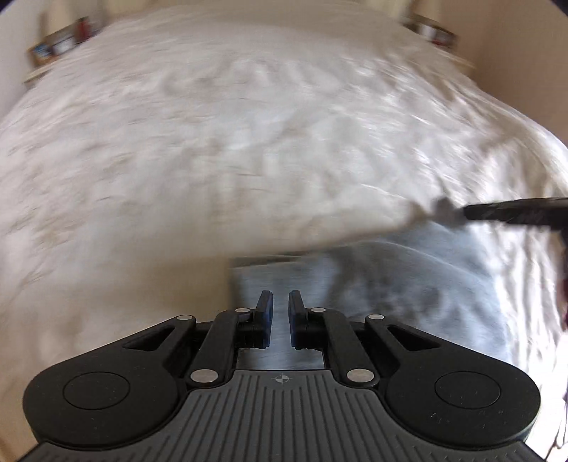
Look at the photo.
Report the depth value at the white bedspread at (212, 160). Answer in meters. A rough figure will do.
0.33 meters.
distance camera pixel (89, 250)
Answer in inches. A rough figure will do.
10 inches.
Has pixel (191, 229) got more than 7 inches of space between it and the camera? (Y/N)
Y.
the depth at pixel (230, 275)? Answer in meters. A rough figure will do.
0.25 meters.
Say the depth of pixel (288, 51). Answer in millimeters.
578 millimeters.
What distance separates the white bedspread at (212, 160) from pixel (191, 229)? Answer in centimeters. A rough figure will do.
11 centimeters.
